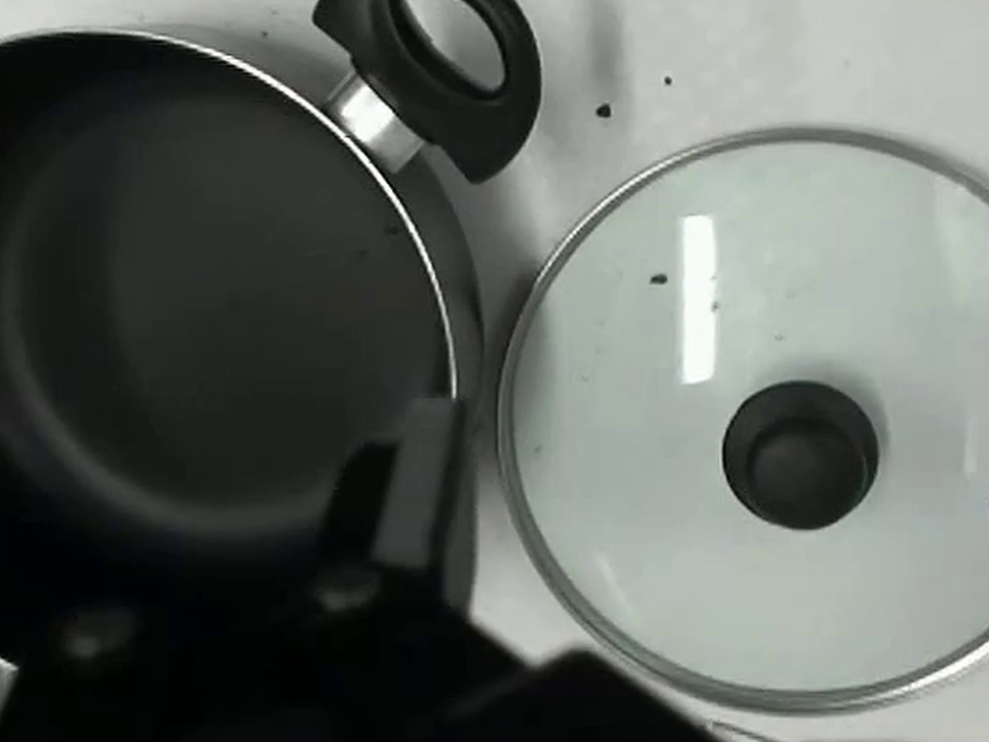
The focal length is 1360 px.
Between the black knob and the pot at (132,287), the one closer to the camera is the black knob.
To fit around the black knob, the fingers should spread 6 cm.
